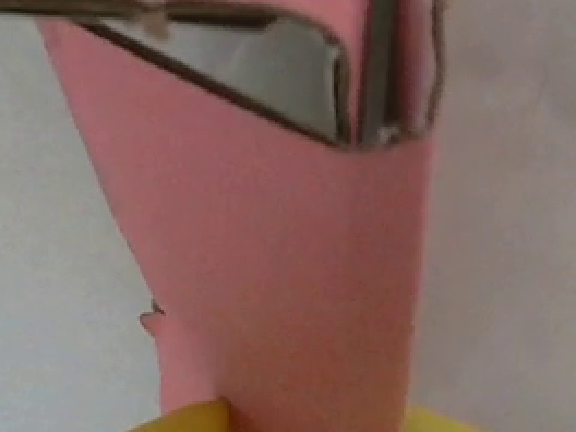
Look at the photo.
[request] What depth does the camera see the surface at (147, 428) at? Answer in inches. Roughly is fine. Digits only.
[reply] 3
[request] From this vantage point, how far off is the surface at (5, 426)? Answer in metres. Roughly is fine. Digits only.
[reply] 0.22
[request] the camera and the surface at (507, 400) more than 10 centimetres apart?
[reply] Yes
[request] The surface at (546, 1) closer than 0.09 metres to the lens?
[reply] No
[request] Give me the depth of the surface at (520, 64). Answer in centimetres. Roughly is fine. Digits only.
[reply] 16
